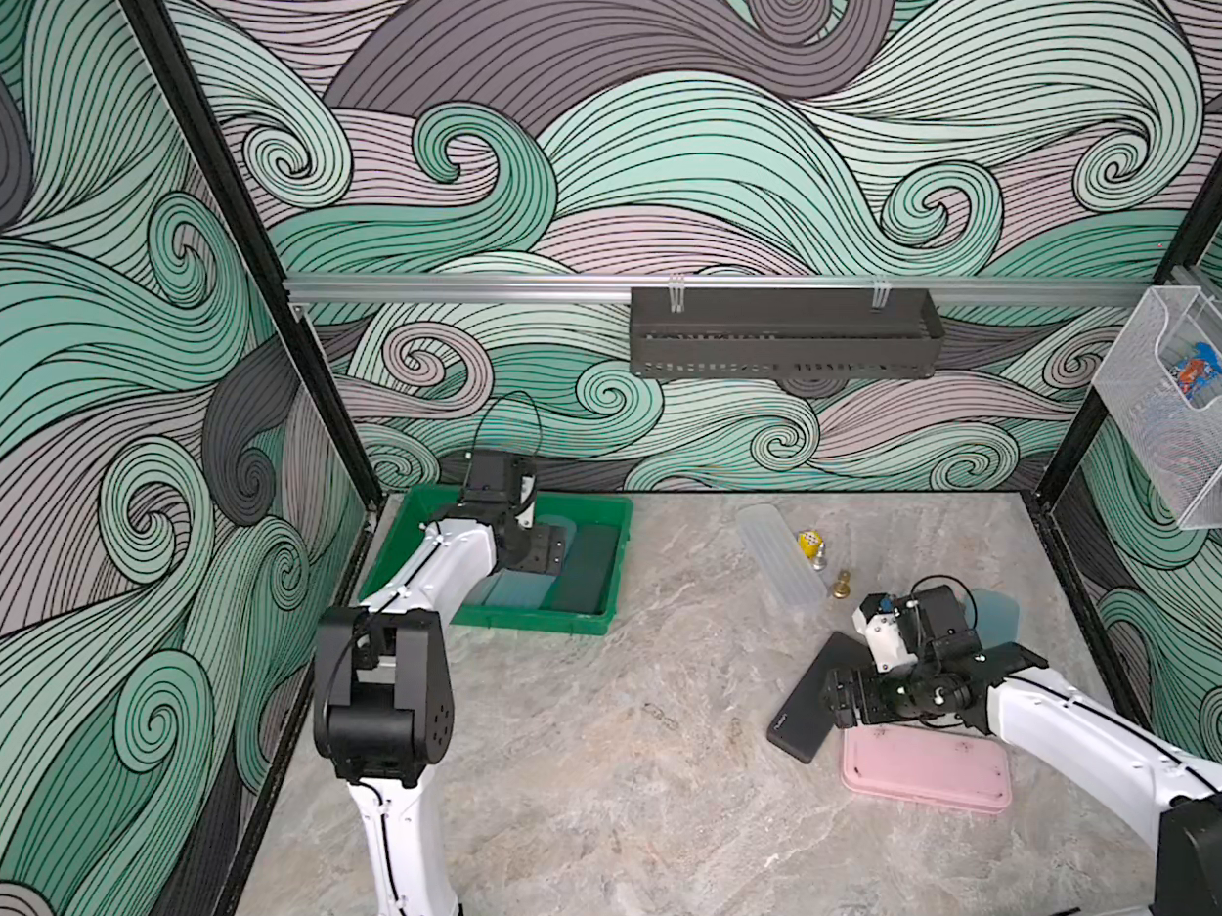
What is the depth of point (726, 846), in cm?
85.8
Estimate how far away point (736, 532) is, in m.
1.181
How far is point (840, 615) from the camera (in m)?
1.084
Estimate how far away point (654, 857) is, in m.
0.848
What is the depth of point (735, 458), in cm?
122.8
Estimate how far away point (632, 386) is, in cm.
112.3
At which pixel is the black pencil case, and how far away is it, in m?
(819, 701), 0.871 m
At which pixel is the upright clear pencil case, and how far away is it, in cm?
(778, 552), 113.6 cm
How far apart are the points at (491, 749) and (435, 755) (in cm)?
38.7
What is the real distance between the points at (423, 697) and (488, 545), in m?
0.211
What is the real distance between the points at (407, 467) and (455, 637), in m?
0.359
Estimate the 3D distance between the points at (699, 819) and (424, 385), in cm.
76.4
